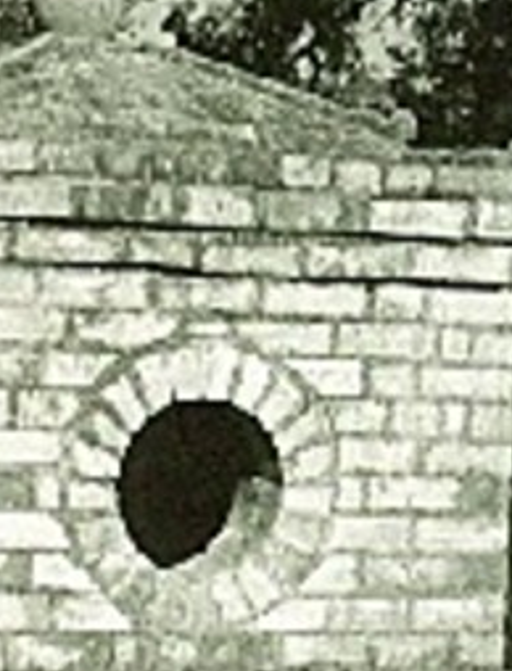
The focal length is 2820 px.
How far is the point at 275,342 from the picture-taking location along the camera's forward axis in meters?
7.36

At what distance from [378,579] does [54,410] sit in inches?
40.0

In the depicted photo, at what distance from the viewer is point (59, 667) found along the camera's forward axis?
7.14 meters

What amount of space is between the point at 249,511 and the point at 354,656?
1.56 ft

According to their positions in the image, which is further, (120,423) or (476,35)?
(476,35)

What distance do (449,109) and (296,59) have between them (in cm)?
111

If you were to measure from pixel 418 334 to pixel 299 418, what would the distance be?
1.36 feet

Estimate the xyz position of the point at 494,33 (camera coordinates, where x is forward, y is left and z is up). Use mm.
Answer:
(15367, -1292, 1634)

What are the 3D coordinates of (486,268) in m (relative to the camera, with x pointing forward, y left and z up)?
(7.59, -0.62, 0.18)

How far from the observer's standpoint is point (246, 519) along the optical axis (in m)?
7.48

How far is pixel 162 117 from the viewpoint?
7598 millimetres

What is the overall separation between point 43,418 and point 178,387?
0.36 m

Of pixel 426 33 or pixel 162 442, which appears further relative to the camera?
pixel 426 33

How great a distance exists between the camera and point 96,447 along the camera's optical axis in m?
7.14

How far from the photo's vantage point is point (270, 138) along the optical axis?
7594 millimetres

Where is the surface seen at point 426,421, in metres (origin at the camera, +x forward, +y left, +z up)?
(7.54, -0.45, -0.23)

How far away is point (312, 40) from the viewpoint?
16.1 m

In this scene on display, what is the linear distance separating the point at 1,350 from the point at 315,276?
34.2 inches

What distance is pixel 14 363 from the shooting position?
23.3 feet

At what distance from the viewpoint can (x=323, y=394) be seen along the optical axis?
24.4 feet

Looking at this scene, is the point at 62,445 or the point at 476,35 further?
the point at 476,35
